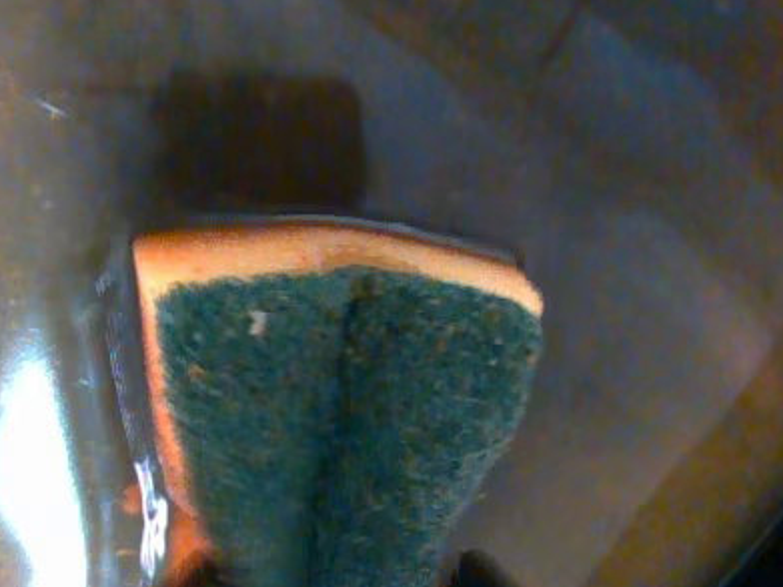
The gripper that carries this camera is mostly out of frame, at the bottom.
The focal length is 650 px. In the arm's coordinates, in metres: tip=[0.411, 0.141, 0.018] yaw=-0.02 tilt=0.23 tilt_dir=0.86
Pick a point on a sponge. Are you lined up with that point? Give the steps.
Sponge: at (389, 439)
Where the gripper would land: (332, 583)
Offset right in the image ≈ 0.005 m
Offset up in the image ≈ 0.027 m
Image right, in the arm's axes = (cos(yaw), sin(yaw)) = (cos(-0.02), sin(-0.02)) = (1.000, -0.020)
Image up, in the arm's axes = (-sin(yaw), cos(yaw)) = (0.020, 1.000)
Move = offset right × image right + offset up × image up = 0.005 × (1.000, -0.020) + 0.027 × (0.020, 1.000) = (0.006, 0.027) m
New position = tip + move = (0.411, 0.141) + (0.006, 0.027) = (0.417, 0.168) m
Length of the move = √(0.006² + 0.027²) = 0.028 m
Lined up (within 0.02 m)? 0.028 ≥ 0.02, so no
